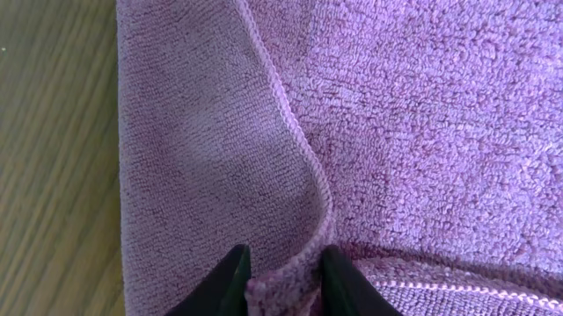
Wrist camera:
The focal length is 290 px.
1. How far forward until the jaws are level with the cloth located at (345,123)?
0.035 m ahead.
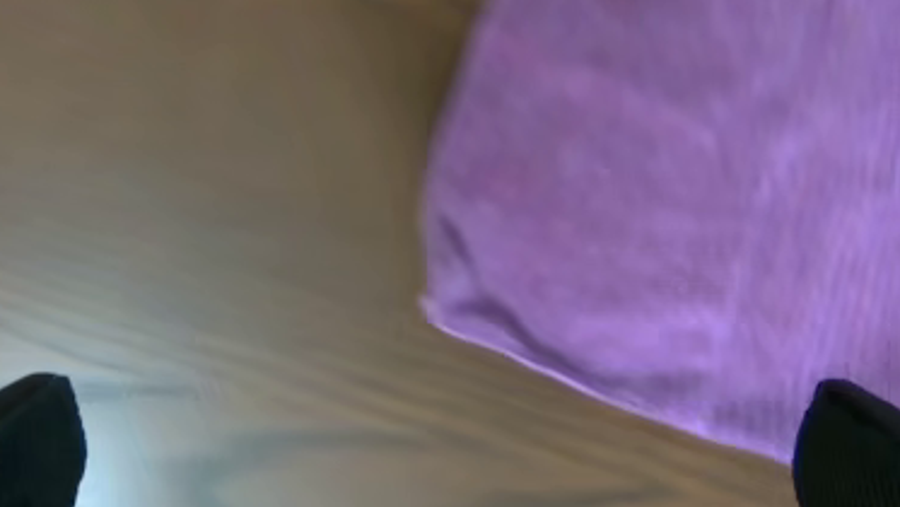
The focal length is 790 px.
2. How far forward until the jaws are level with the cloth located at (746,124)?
0.281 m ahead.
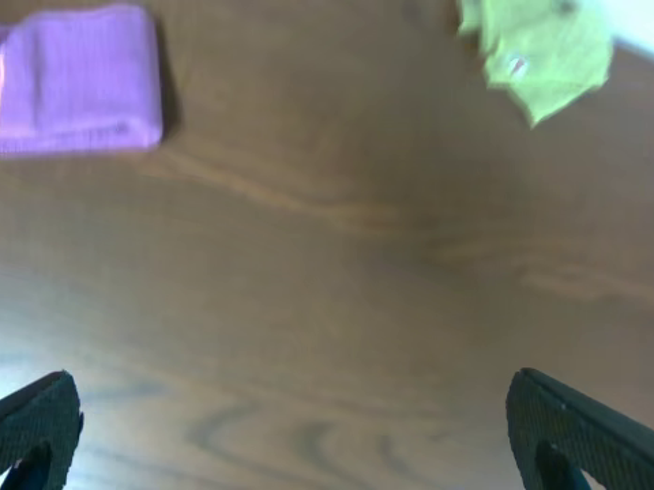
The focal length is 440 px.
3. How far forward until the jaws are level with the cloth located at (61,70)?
0.307 m ahead.
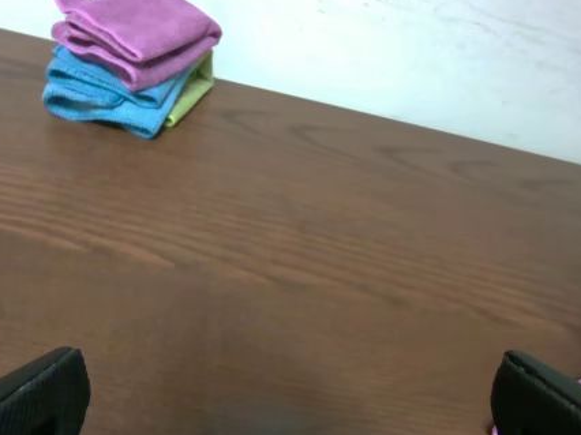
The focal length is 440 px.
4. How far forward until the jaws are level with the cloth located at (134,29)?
0.376 m ahead.
